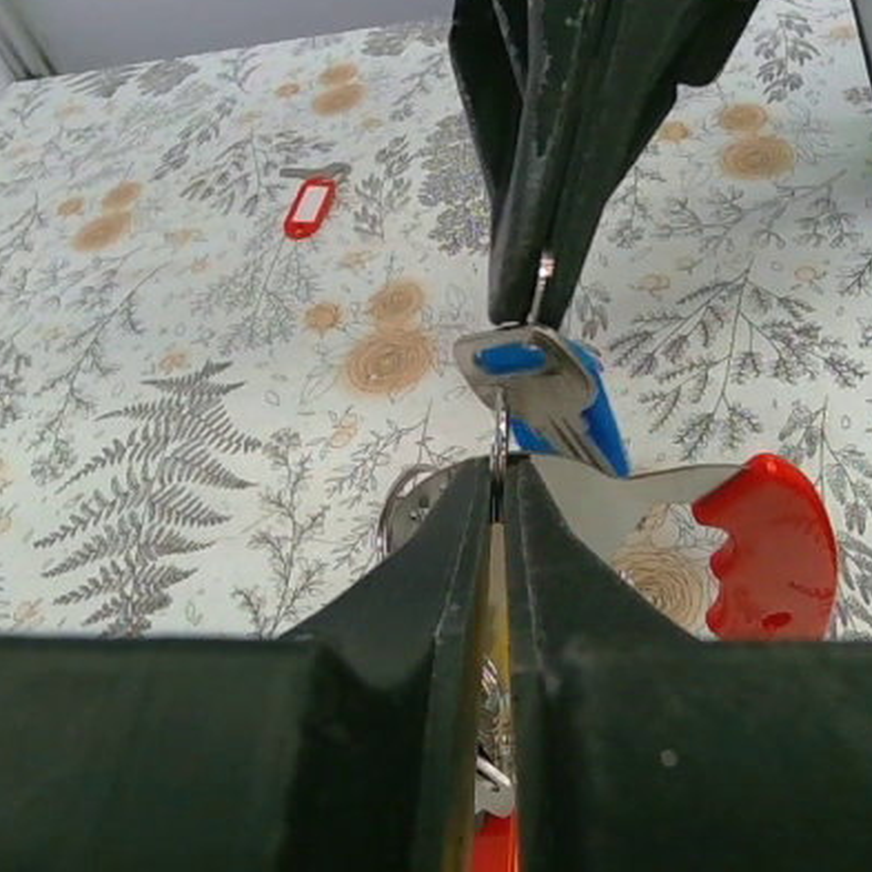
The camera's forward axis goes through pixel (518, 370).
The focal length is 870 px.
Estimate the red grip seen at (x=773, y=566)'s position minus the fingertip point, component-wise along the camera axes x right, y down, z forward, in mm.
(59, 24, 34)
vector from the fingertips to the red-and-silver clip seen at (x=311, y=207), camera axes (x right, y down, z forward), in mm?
(-116, -113, 356)
